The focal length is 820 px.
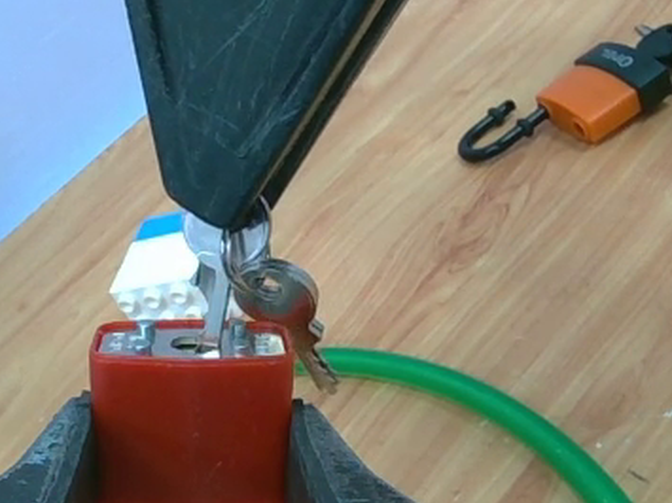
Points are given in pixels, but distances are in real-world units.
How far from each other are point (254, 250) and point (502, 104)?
0.341m

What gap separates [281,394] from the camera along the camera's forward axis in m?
0.129

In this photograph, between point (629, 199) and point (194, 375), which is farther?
point (629, 199)

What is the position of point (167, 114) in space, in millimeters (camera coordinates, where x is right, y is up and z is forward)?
(-24, 19, 114)

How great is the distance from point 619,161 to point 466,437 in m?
0.158

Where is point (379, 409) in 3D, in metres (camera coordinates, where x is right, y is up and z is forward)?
(0.017, -0.064, 0.332)

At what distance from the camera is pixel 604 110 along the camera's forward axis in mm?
397

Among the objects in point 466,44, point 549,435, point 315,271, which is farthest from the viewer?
point 466,44

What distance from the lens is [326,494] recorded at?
0.327ft

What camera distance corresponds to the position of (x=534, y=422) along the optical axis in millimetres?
290

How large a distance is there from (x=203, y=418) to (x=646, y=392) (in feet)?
0.698

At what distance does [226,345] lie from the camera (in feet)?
0.431

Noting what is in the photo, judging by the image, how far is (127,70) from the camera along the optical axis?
64.0 cm

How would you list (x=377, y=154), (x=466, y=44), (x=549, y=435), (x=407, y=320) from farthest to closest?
(x=466, y=44) → (x=377, y=154) → (x=407, y=320) → (x=549, y=435)

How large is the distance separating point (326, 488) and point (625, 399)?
0.222m

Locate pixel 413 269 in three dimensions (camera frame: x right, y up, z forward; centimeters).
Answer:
(3.4, -0.9, 38.9)

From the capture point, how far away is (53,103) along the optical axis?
1.982 ft

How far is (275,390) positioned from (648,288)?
0.785 ft

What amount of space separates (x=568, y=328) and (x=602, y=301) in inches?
0.68

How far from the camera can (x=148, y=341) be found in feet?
0.428

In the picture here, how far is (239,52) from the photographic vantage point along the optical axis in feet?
0.365

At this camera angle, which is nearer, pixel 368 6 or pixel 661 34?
pixel 368 6

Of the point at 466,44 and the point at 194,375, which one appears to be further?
the point at 466,44
